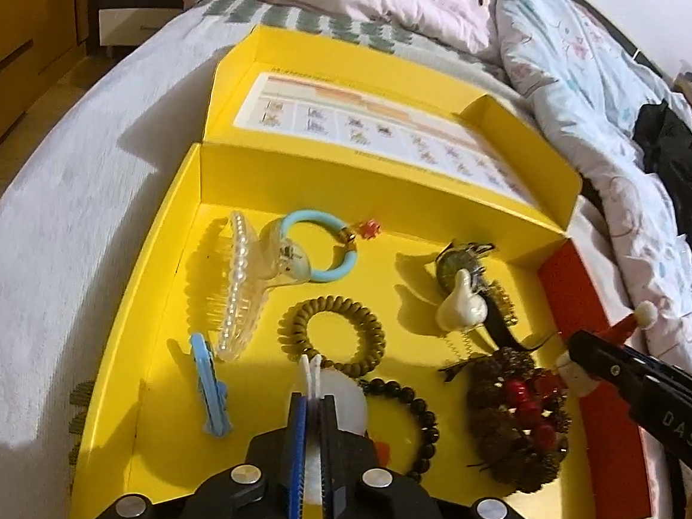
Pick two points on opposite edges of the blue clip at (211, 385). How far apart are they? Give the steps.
True size ≈ 5.5 cm
Endpoints: (201, 333), (222, 437)
Size in the image = √((222 - 201)² + (437 - 333)²) = 106 px
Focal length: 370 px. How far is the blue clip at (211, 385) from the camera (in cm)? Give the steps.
Distance = focal length · true size / size in the image = 370 · 5.5 / 106 = 19.2 cm
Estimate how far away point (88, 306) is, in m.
0.193
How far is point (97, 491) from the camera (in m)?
0.119
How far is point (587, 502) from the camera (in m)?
0.190
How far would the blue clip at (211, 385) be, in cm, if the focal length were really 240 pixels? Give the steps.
Distance = focal length · true size / size in the image = 240 · 5.5 / 106 = 12.5 cm
